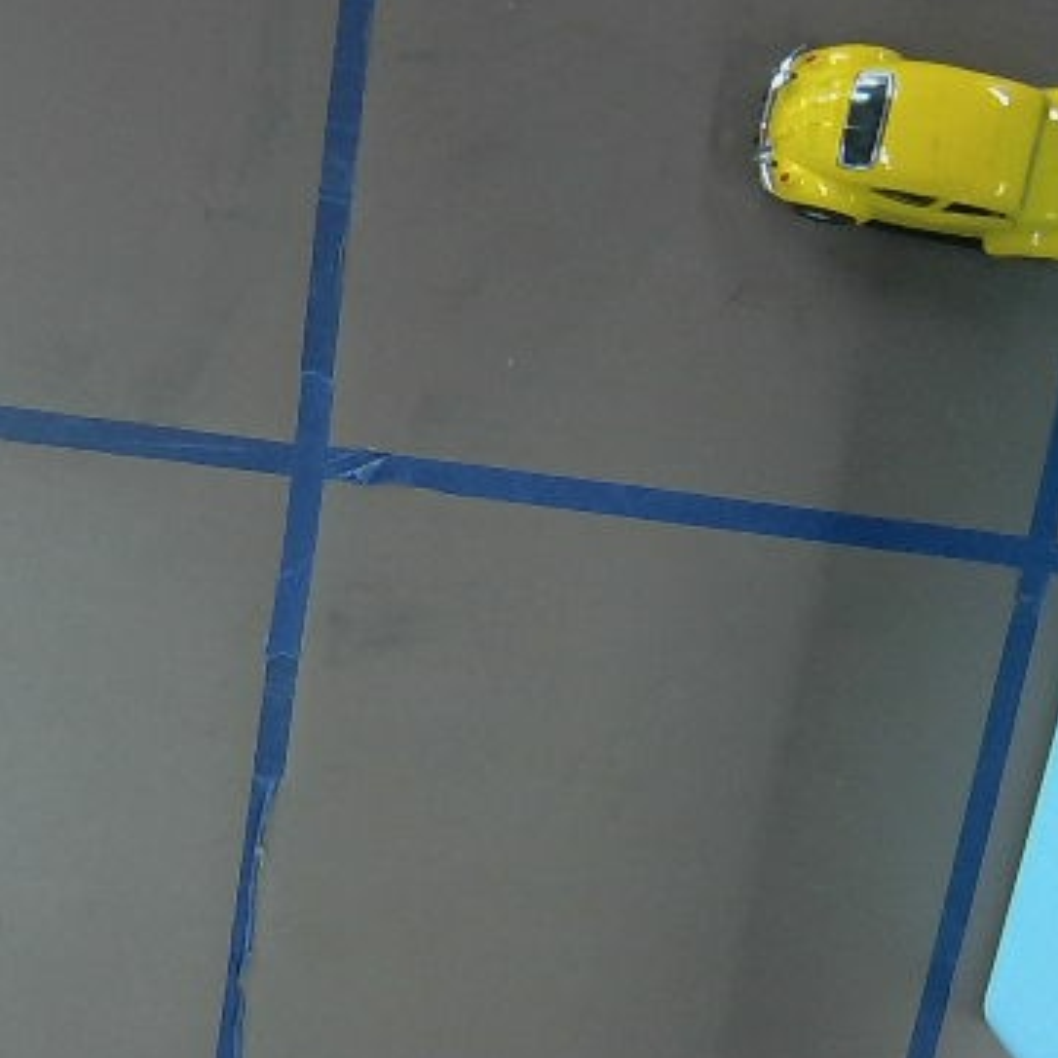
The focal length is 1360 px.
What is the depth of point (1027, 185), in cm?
38.0
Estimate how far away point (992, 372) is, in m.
0.427
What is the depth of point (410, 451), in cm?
41.9
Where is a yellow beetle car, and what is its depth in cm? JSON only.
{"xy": [872, 132], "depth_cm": 37.7}
